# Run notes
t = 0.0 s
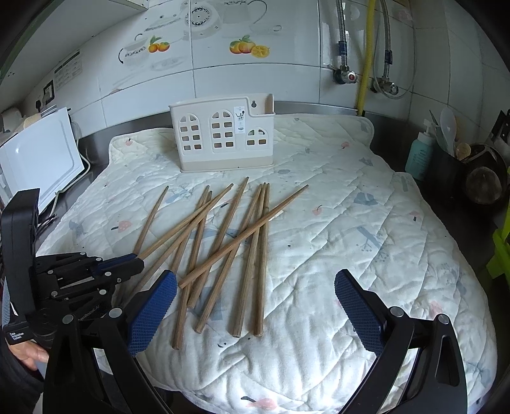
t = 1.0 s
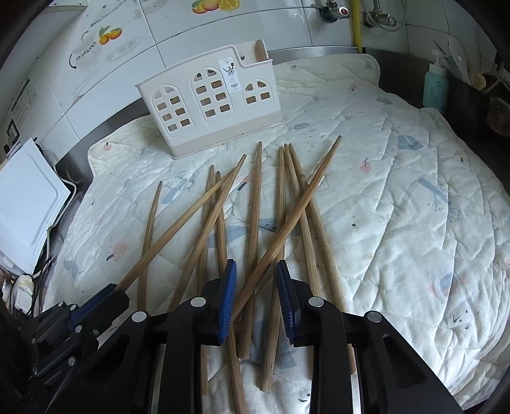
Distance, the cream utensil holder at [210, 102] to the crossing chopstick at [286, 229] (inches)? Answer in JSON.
{"result_in": 8.2}
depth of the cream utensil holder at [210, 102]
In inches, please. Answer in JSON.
{"result_in": 9.2}
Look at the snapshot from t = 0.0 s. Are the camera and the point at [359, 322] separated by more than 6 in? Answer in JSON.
{"result": false}
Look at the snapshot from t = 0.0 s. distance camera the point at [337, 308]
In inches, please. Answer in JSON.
{"result_in": 6.2}
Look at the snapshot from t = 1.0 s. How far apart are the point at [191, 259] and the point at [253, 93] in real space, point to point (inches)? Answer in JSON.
{"result_in": 9.1}
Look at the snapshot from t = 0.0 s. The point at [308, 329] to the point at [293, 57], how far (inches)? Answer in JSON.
{"result_in": 21.8}
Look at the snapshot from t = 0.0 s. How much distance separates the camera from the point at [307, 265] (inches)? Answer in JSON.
{"result_in": 7.9}
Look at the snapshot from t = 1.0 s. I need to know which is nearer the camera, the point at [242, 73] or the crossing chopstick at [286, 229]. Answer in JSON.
{"result": "crossing chopstick at [286, 229]"}
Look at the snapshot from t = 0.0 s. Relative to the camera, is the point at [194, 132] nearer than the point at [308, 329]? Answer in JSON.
{"result": false}
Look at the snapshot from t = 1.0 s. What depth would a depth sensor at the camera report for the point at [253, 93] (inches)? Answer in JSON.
{"result_in": 9.4}
